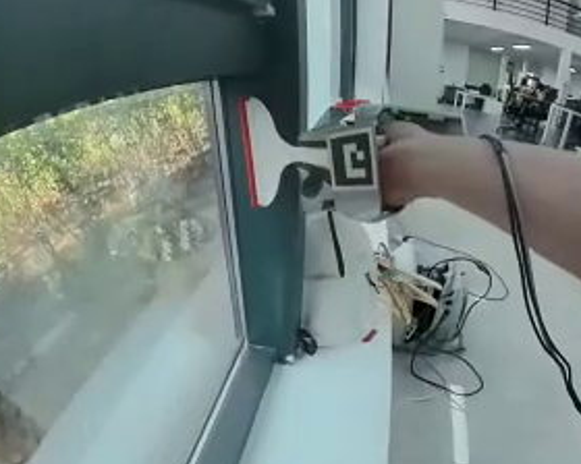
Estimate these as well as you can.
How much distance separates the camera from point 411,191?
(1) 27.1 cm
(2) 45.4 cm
1
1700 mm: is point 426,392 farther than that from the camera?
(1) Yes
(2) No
2
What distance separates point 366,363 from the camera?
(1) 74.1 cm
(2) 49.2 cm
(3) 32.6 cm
1
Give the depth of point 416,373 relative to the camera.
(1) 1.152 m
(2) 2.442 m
1
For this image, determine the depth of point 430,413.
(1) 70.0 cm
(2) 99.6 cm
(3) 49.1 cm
2
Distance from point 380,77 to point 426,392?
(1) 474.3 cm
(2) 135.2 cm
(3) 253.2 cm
3
